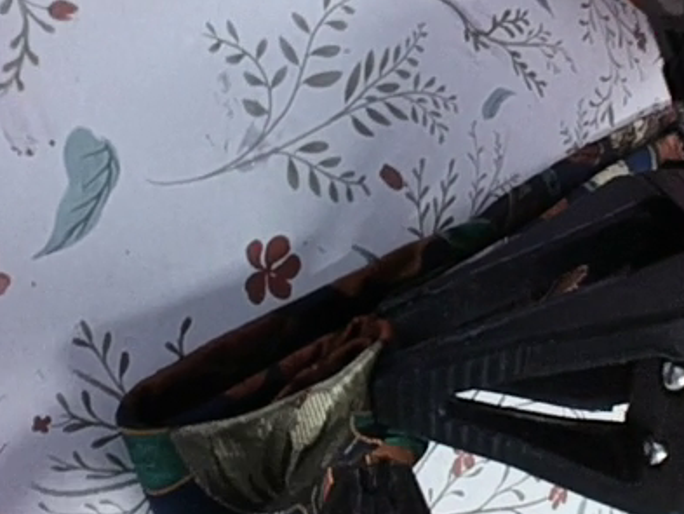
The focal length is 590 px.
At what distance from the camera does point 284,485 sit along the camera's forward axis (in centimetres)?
10.7

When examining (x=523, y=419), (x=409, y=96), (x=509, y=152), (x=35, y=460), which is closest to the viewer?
(x=35, y=460)

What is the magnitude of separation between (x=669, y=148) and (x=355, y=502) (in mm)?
276

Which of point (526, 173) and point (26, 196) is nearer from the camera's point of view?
point (26, 196)

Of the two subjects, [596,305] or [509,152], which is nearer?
[596,305]

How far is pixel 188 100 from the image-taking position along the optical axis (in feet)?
0.424

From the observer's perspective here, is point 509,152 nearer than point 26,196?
No

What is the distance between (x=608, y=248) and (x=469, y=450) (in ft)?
0.188

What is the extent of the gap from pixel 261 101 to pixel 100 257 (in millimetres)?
55

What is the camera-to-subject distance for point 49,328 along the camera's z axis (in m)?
0.110

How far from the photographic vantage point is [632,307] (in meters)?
0.104

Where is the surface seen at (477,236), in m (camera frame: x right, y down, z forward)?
(0.041, -0.006, 0.179)

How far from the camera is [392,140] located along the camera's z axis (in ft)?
0.557

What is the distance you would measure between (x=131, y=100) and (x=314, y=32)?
5.6cm

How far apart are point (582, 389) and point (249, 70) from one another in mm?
115

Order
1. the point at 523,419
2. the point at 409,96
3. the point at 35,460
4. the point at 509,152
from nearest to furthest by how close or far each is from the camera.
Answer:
1. the point at 35,460
2. the point at 523,419
3. the point at 409,96
4. the point at 509,152

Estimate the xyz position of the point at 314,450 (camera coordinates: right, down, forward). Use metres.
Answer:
(-0.006, 0.037, 0.111)

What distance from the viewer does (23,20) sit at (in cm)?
10.4

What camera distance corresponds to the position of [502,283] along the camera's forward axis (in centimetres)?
13.4

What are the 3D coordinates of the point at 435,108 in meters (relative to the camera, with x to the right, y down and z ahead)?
(0.030, -0.047, 0.182)

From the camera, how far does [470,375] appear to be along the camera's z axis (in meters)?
0.119

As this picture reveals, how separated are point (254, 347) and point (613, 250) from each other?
8.8 cm

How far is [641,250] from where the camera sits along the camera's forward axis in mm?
132
